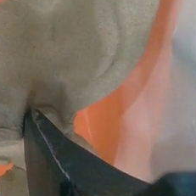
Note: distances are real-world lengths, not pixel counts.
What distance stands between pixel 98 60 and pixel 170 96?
0.098 ft

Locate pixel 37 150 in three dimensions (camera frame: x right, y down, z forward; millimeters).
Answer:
(-17, 15, 103)

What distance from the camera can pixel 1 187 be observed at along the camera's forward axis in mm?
156

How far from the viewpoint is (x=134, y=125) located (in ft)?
0.518

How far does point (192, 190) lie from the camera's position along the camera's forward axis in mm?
38

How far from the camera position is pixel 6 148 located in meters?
0.145

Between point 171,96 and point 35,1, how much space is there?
2.28 inches

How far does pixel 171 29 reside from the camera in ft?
0.440

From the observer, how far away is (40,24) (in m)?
0.129

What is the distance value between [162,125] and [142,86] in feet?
0.054

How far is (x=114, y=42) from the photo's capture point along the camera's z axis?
12.6 cm

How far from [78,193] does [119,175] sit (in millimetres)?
20

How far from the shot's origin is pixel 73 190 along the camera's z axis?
0.220 feet

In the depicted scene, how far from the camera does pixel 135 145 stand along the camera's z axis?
159 millimetres

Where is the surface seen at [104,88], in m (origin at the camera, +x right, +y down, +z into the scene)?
(0.002, -0.003, 0.135)

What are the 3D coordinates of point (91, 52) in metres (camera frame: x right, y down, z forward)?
(-0.003, -0.016, 0.128)
